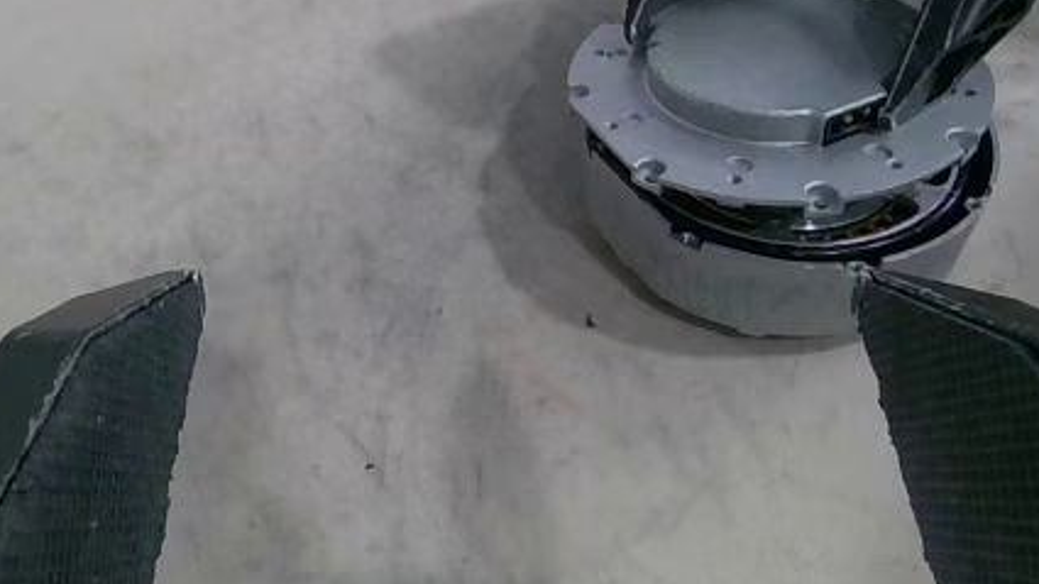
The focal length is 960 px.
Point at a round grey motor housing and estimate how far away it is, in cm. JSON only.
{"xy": [727, 194], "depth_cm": 18.7}
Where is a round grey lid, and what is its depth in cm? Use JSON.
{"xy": [749, 62], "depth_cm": 20.8}
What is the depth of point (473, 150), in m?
0.259
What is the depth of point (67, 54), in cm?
30.3
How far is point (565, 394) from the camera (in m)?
0.204
